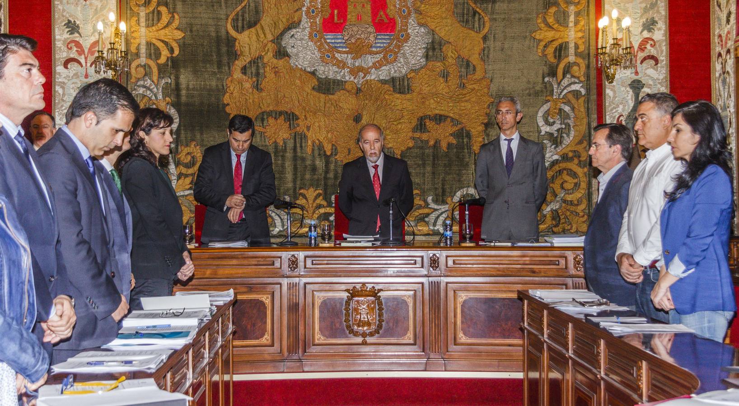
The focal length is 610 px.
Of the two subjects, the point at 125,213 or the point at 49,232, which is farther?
the point at 125,213

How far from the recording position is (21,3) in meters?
5.65

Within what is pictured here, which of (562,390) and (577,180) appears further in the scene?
(577,180)

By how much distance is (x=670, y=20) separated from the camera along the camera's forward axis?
5672mm

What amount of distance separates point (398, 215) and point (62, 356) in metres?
3.13

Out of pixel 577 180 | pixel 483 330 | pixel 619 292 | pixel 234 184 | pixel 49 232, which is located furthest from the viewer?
pixel 577 180

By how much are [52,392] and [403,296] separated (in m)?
2.94

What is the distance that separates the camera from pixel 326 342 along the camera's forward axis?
422cm

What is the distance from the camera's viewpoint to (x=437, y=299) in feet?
13.9

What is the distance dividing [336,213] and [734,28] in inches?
145

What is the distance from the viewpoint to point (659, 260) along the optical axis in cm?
275

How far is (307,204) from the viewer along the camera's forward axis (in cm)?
597

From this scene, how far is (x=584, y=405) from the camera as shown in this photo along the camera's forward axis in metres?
2.49

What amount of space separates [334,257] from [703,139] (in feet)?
8.23

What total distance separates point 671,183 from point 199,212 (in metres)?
3.95

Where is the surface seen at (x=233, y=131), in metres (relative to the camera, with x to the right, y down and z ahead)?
(-1.06, -0.56, 4.78)

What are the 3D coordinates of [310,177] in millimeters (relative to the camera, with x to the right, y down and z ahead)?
(-577, -250, 5977)

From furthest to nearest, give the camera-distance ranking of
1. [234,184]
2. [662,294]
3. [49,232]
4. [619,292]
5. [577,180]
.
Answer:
1. [577,180]
2. [234,184]
3. [619,292]
4. [662,294]
5. [49,232]

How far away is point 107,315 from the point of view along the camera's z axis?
2141mm

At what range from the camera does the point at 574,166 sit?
5891mm

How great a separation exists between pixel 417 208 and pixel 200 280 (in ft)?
7.98

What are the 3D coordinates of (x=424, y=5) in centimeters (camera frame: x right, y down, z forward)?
(54, -194, 599)

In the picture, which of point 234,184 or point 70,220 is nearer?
point 70,220
